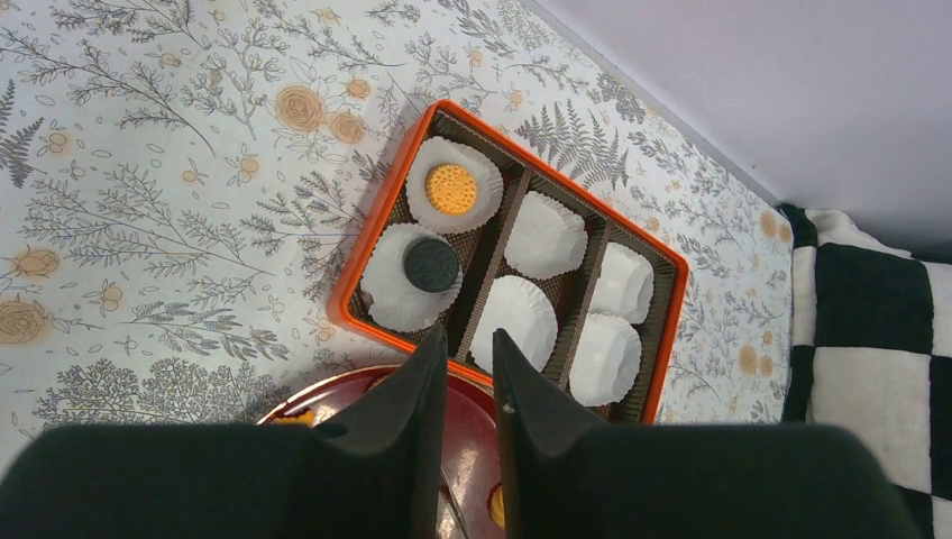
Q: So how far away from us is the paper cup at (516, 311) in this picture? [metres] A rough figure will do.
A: about 0.46 m
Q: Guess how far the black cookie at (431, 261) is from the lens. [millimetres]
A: about 418 mm
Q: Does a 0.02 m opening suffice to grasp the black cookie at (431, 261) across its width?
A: nope
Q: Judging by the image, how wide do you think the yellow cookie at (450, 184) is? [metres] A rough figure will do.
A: about 0.05 m
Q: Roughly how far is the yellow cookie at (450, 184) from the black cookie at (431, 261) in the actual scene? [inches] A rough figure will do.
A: about 3 in
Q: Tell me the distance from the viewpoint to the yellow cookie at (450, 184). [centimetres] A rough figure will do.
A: about 44 cm
